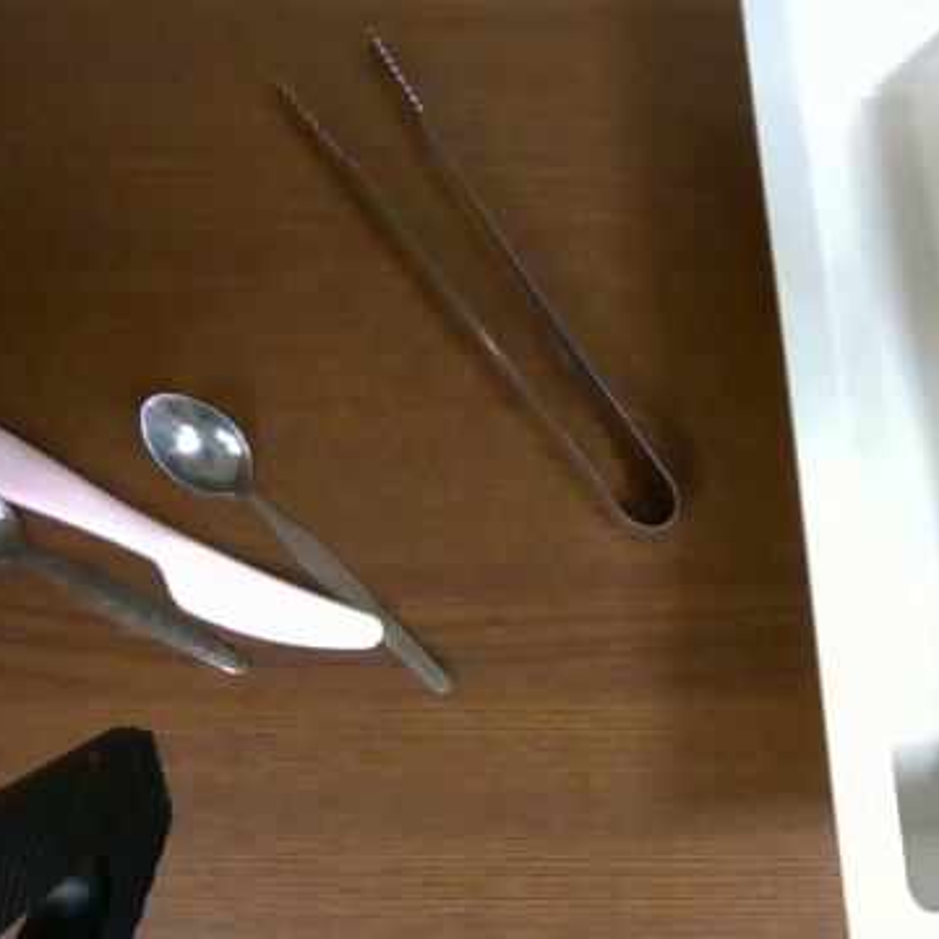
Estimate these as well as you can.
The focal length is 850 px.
Input: To nudge the silver spoon seen at (194, 439) with the gripper, which way should the gripper head, left or right, from the camera's view?
A) right
B) left
Output: B
Input: Tracing a straight line with your finger from the shiny metal utensil seen at (648, 520) toward the silver spoon seen at (194, 439), do you move left or right?
A) left
B) right
Output: A
Input: To find the shiny metal utensil seen at (648, 520) in a copy of this photo flipped top-to-bottom, should you look on the left or right?
A) left
B) right
Output: B
